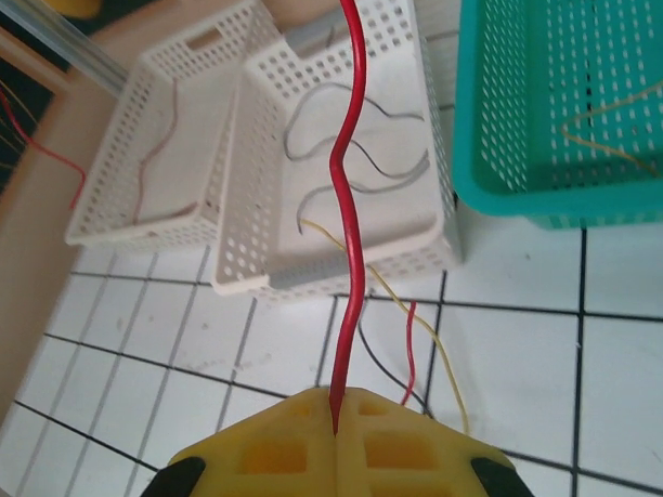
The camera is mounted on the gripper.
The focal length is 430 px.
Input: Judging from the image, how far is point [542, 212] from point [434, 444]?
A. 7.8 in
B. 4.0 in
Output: A
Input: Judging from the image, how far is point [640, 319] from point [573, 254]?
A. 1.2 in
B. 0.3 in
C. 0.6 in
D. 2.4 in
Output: D
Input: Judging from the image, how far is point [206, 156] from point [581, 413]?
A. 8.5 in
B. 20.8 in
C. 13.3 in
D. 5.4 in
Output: B
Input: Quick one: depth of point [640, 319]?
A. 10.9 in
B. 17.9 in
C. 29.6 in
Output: A
